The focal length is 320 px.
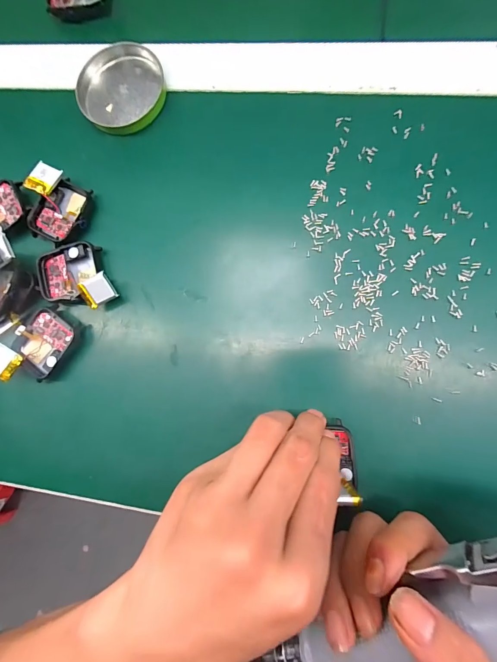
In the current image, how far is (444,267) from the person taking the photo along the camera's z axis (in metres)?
0.20

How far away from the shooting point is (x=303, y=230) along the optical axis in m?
0.21

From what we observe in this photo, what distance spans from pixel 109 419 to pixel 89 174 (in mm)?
182

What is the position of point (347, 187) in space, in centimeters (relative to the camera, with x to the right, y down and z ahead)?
(6.6, -9.6, 21.4)

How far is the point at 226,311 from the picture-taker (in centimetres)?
21.5

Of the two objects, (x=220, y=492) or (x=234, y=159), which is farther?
(x=234, y=159)

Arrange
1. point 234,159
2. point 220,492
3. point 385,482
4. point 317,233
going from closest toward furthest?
point 220,492
point 385,482
point 317,233
point 234,159

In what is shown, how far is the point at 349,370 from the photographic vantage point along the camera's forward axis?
20.2 cm

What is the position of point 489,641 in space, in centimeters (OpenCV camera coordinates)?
(9.0, 11.6, 11.9)

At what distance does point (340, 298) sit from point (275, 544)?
14.3 centimetres

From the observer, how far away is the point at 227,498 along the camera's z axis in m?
0.13

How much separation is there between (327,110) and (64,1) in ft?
0.78

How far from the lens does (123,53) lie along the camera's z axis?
0.774ft

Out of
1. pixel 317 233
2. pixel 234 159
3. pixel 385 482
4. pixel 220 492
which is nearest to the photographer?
pixel 220 492

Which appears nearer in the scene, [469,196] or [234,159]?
[469,196]

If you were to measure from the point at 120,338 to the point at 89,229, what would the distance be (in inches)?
3.32

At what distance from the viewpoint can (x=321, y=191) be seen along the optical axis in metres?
0.22

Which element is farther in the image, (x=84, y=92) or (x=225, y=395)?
(x=84, y=92)

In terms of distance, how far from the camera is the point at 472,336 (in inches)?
7.68

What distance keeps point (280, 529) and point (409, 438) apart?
11.0cm

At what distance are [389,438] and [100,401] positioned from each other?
0.19 meters

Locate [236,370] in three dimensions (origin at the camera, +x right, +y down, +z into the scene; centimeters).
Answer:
(-0.8, 2.6, 21.0)

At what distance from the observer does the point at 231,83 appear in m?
0.23
